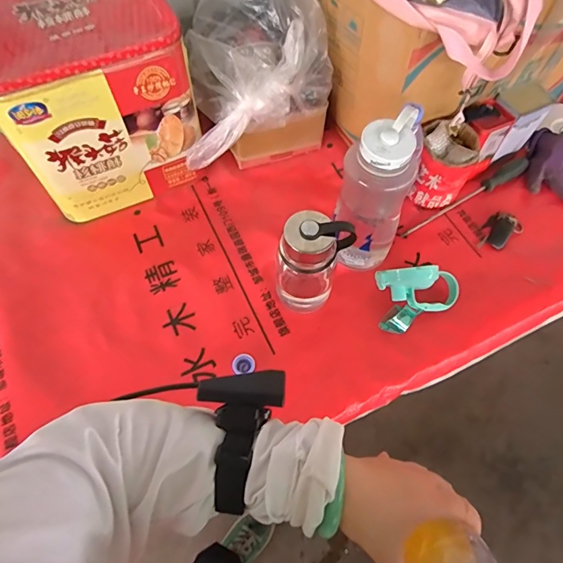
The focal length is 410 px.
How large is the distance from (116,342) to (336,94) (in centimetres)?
57.5

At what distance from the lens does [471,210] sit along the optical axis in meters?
0.744

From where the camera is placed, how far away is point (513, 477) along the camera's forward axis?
1299 mm

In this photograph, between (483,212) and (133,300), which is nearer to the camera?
(133,300)

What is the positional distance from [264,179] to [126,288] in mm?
326

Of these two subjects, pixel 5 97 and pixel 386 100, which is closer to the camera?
pixel 5 97

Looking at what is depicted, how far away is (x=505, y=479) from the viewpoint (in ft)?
4.278

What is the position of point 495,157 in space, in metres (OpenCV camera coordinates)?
(0.411, -0.238, 0.767)

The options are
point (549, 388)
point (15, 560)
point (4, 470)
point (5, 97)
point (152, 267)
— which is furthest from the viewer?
point (549, 388)

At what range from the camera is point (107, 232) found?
73.0cm

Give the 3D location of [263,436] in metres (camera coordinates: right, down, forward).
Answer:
(-0.013, 0.118, 0.316)

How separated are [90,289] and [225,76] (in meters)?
0.400

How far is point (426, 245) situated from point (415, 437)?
81.1cm

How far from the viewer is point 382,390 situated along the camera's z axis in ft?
1.936

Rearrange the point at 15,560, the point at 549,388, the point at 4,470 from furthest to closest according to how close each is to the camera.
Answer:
the point at 549,388, the point at 4,470, the point at 15,560

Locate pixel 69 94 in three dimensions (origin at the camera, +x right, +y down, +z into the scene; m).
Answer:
(-0.274, -0.242, 0.531)

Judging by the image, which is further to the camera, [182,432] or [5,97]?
[5,97]

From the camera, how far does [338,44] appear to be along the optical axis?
0.658 meters

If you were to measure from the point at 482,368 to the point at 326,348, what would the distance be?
106.5 cm

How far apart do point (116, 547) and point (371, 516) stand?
0.186m

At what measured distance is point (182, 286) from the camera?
67.5 cm

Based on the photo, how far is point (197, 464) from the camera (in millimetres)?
306

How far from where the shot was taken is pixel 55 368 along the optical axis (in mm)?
615
